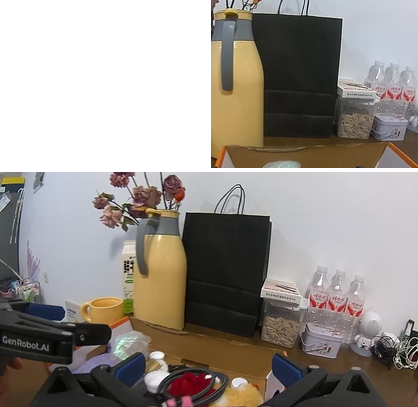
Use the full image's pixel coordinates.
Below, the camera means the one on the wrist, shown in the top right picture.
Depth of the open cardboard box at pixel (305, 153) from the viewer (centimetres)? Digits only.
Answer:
36.0
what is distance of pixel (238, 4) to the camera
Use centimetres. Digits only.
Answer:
57.0
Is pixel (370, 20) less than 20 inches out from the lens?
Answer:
No.
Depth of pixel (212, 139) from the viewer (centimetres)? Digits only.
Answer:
38.3
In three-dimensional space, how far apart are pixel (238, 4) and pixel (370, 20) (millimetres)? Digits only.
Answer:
422
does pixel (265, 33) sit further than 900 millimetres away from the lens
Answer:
No.
